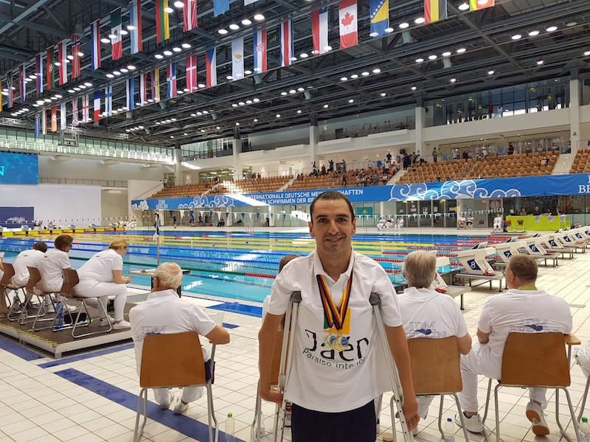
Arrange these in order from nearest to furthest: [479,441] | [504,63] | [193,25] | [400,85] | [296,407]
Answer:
1. [296,407]
2. [479,441]
3. [193,25]
4. [504,63]
5. [400,85]

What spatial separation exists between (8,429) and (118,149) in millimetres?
40705

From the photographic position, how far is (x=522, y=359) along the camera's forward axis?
2705 mm

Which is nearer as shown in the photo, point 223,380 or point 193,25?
point 223,380

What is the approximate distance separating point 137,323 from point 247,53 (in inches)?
753

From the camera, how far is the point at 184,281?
1121 cm

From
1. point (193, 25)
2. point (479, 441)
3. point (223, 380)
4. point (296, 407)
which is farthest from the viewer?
point (193, 25)

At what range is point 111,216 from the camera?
136 ft

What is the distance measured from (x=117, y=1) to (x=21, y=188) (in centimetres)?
2480

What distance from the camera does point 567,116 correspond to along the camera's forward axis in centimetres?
2328

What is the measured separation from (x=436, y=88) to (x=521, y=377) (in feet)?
89.1

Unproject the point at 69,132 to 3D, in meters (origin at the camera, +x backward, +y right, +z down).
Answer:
(-31.86, -16.49, -6.45)

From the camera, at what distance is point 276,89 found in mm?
24656

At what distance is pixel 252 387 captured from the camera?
13.3 feet

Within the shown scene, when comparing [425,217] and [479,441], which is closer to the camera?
[479,441]

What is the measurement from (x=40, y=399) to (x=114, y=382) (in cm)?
63

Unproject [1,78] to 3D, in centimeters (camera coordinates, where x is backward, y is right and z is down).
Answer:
(-2081, -1406, -682)

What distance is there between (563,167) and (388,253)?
478 inches

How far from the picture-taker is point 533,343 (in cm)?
267

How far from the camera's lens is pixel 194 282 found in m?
11.1

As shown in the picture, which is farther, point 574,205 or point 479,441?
point 574,205

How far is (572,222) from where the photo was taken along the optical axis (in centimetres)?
2045

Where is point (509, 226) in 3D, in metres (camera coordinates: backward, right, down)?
(-21.25, 10.50, 0.27)
